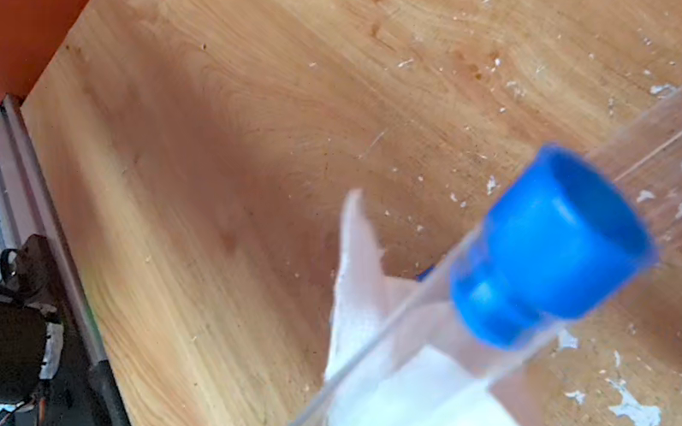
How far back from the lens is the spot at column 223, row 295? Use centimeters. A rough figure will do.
I'd say 33 centimeters.
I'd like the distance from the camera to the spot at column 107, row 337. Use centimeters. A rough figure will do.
39 centimeters from the camera.
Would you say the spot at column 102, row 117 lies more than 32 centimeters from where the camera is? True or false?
True
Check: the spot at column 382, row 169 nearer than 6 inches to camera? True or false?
False
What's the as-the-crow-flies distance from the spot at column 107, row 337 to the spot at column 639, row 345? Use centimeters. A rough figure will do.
approx 32 centimeters
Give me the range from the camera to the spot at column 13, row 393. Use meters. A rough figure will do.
0.39 meters.
